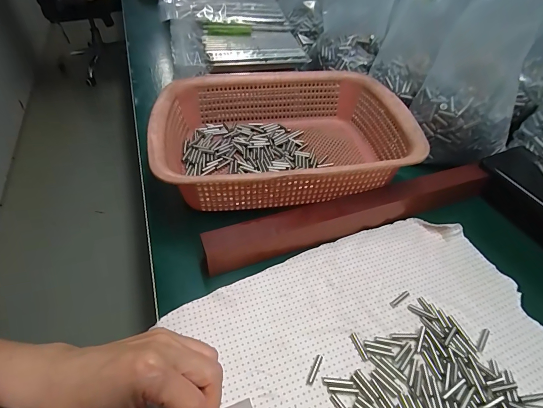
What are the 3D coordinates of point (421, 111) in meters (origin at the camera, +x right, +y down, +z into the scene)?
(0.196, -0.120, 0.412)

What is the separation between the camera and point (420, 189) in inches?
13.97

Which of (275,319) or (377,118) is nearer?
(275,319)

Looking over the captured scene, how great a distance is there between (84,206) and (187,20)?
147.1 cm

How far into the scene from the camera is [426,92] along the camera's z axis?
1.341ft

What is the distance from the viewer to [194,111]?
0.456 metres

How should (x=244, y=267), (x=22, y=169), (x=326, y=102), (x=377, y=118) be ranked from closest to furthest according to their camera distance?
(x=244, y=267) < (x=377, y=118) < (x=326, y=102) < (x=22, y=169)

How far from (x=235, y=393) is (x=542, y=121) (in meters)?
0.483

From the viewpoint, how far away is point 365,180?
34.3 centimetres

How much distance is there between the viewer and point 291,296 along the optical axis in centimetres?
29.6

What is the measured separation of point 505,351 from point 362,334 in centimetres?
12.2

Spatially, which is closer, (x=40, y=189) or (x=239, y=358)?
(x=239, y=358)

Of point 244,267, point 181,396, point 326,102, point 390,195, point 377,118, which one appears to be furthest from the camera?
point 326,102

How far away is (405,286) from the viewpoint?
0.311 metres

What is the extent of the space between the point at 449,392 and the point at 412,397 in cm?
2.8

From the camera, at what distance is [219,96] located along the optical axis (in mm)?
455

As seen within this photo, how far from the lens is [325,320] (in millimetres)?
281

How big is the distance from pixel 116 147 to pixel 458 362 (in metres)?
1.778

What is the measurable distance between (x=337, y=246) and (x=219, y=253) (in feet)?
0.419

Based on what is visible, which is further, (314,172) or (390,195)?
(390,195)

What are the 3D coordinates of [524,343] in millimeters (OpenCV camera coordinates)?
(220, 121, 275)

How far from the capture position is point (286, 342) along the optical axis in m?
0.267

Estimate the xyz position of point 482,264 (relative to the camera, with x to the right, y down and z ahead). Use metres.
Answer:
(0.223, 0.064, 0.334)
